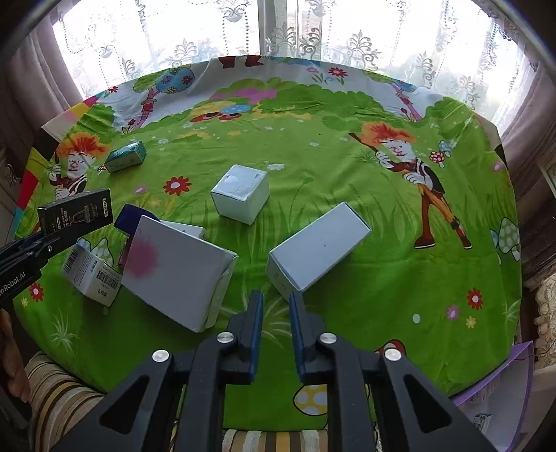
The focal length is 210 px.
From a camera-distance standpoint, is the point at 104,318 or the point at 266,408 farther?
the point at 104,318

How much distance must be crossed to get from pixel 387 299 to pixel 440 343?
83 mm

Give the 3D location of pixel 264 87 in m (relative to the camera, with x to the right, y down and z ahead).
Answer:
(-0.020, -0.325, 0.371)

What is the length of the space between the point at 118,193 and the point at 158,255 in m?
0.184

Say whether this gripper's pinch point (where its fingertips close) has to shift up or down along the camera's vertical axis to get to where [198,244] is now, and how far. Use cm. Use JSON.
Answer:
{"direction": "up", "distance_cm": 3.4}

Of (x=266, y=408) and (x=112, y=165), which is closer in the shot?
(x=266, y=408)

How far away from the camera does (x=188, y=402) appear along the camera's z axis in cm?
4.5

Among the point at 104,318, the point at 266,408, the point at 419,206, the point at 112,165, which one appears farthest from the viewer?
the point at 112,165

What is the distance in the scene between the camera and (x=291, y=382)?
0.482 feet

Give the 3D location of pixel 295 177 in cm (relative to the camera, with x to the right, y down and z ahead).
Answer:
(2.6, -7.5, 24.7)

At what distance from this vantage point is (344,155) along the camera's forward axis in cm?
27.1

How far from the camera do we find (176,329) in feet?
0.547

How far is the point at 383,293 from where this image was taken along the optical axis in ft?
0.587

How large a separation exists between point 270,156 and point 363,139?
157 millimetres

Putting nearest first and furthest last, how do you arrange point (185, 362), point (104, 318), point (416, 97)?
point (185, 362) < point (104, 318) < point (416, 97)

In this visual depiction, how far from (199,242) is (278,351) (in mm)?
107

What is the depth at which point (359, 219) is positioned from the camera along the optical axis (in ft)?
0.550

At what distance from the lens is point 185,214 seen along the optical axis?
224 millimetres

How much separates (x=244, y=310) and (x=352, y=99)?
43.6 centimetres

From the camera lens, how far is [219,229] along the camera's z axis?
21.4cm

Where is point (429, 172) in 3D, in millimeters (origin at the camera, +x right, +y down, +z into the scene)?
(250, -110, 264)

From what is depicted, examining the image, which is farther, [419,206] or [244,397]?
[419,206]

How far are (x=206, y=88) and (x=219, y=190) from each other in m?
0.368

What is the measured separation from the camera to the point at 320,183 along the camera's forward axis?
0.243 meters

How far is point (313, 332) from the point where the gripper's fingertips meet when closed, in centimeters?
4.8

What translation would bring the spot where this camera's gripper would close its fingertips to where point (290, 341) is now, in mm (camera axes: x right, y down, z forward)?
(13, 47, 34)

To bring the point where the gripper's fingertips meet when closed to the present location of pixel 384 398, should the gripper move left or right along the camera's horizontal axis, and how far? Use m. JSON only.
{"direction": "right", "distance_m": 0.037}
